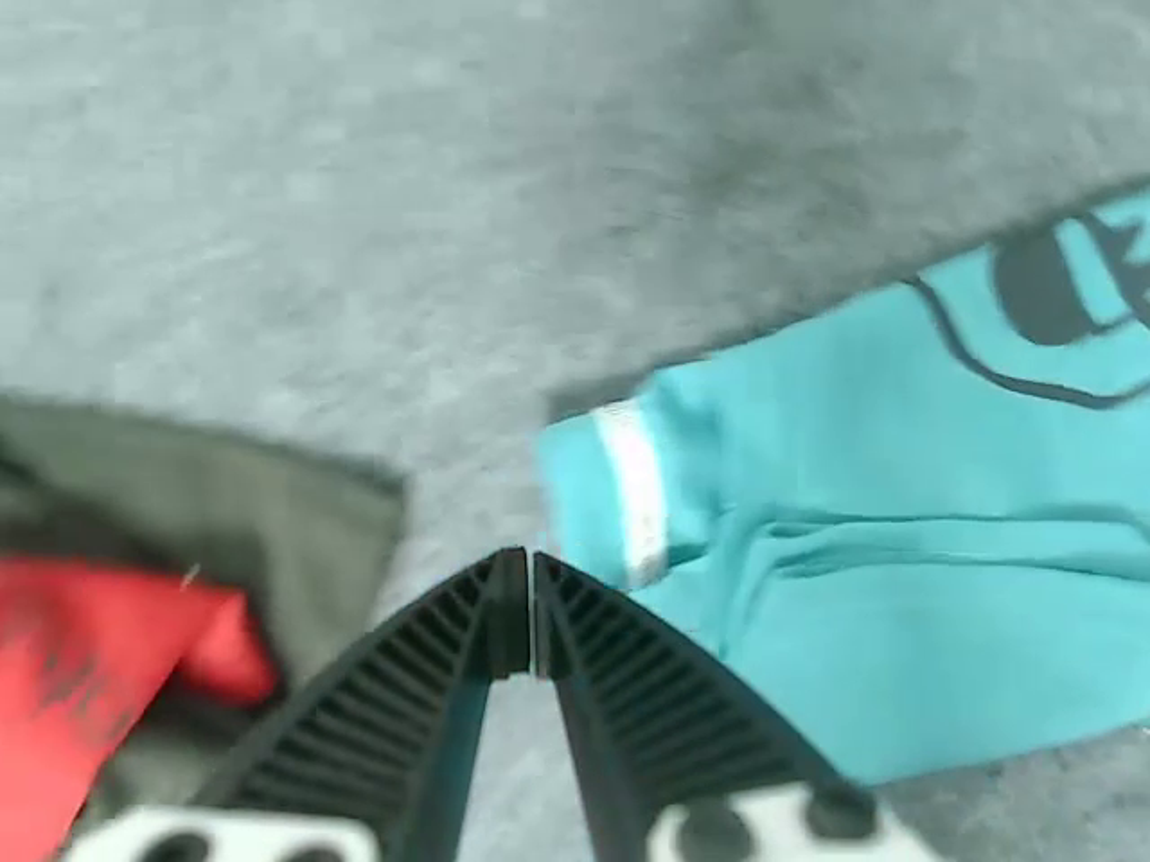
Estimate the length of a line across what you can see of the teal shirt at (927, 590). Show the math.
Actual span ≈ 14.5 cm
Opposite edges: (833, 309), (984, 760)
Apparent span = √((984 − 833)² + (760 − 309)²) = 476 px
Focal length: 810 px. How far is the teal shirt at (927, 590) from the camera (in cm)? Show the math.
Distance from the camera = focal length × actual span / apparent span = 810 × 14.5 / 476 = 24.7 cm
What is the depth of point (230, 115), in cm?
23.9
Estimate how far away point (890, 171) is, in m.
0.23
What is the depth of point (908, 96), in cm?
22.7
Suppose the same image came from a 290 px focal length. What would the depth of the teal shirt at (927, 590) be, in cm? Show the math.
Distance from the camera = focal length × actual span / apparent span = 290 × 14.5 / 476 = 8.8 cm
